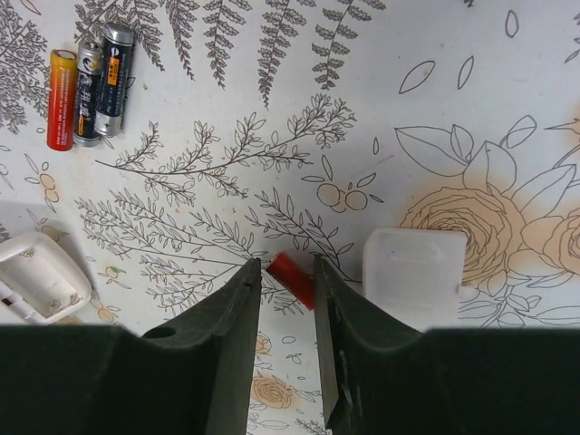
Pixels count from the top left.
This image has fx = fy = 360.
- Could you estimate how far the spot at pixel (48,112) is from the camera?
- 0.150 metres
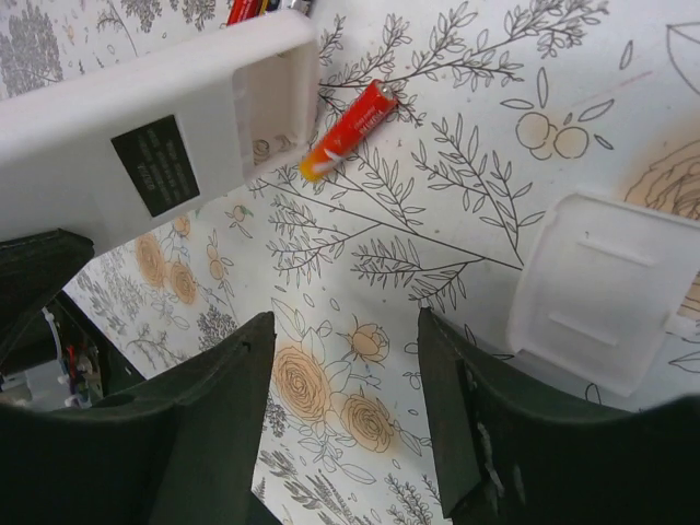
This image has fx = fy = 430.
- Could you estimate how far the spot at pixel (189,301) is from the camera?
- 0.263 metres
